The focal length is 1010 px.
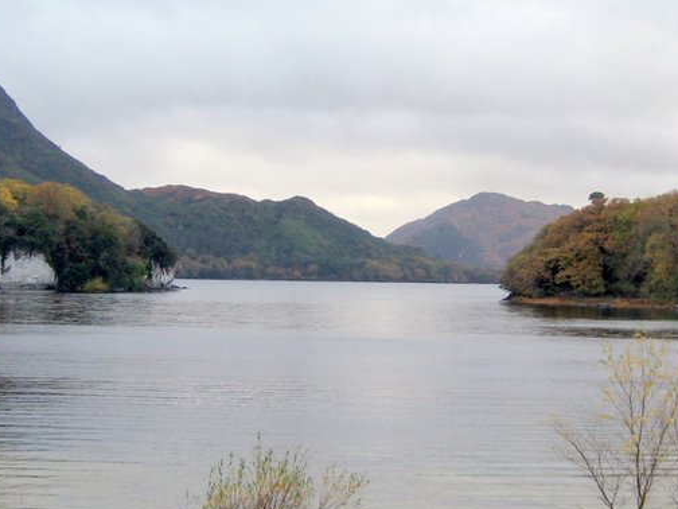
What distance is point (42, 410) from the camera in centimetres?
3121

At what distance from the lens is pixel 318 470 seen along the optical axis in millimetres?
22283

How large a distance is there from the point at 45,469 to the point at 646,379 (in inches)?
570

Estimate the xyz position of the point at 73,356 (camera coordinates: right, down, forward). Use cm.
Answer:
(-1295, 495, 5035)

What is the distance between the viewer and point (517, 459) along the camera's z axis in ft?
78.5

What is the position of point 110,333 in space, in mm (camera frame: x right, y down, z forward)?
(-15261, 5269, 68984)

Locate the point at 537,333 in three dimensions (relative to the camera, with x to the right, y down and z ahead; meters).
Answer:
(15.61, 6.17, 78.68)

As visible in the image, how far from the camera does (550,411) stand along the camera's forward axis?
107ft

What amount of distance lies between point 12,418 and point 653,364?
2211cm

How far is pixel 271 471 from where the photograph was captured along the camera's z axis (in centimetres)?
1183

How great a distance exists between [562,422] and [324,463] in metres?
9.91

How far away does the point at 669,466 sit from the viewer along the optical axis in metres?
22.1

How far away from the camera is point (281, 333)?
246 ft

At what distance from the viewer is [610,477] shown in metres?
20.8

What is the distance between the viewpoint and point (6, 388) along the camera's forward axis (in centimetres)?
3627
